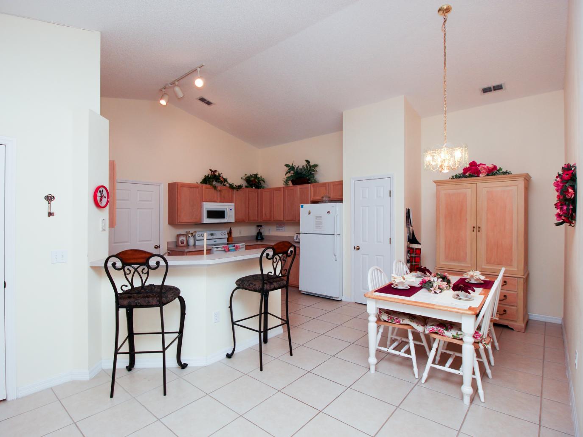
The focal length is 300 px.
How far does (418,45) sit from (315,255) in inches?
133

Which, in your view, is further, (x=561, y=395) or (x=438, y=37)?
(x=438, y=37)

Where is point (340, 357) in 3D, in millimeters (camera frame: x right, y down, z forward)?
(494, 1415, 3109)

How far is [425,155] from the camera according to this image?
3.29 metres

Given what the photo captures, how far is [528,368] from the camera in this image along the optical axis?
2.92 metres

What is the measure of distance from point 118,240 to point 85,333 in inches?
99.7

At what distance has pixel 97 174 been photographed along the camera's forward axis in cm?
278

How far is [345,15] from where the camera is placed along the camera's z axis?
315 cm

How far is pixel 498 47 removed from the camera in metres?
3.37

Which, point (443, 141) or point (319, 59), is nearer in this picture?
point (319, 59)

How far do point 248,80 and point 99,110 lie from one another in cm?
230

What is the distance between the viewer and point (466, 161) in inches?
124

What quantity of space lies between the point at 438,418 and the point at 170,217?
191 inches

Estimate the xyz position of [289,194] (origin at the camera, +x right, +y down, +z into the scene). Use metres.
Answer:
(-0.04, -0.49, 6.29)

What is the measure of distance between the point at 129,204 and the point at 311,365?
155 inches

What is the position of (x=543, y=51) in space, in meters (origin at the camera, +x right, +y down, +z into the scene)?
(2.71, -1.80, 3.40)

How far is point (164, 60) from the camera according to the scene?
3.61 meters

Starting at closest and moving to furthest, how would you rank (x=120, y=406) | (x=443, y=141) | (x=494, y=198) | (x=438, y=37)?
(x=120, y=406) < (x=438, y=37) < (x=494, y=198) < (x=443, y=141)

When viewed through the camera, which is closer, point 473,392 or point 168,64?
point 473,392

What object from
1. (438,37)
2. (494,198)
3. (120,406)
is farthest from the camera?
(494,198)

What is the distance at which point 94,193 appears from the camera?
272 centimetres

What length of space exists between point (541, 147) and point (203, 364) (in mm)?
4963

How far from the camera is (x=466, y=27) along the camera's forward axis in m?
3.16
